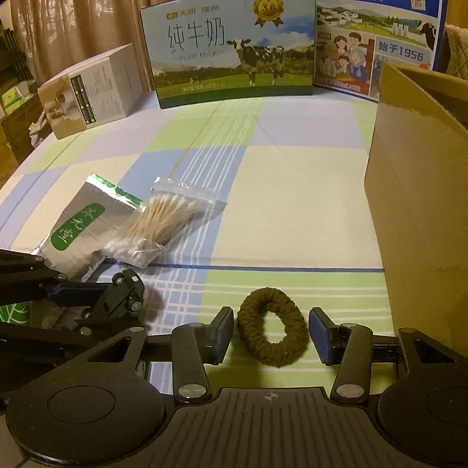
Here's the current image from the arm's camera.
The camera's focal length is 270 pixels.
How wide is the brown scrunchie where the fingers would close on it? Roughly is fine.
4 centimeters or so.
